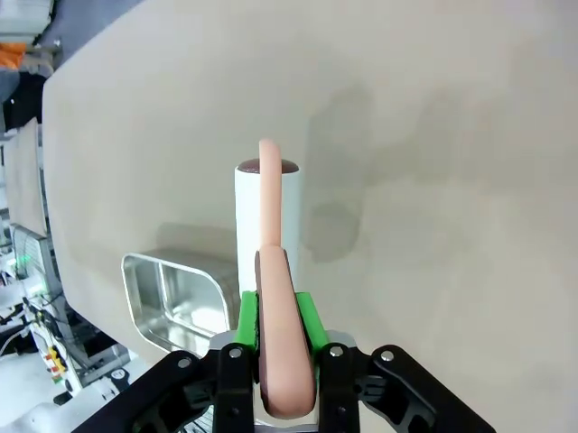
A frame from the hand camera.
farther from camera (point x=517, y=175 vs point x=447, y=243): Point x=447, y=243.
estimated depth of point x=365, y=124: 24.7 centimeters.
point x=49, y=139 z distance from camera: 62.5 centimeters.
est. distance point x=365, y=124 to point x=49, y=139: 75.8 centimeters.
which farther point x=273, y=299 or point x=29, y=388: Point x=29, y=388.
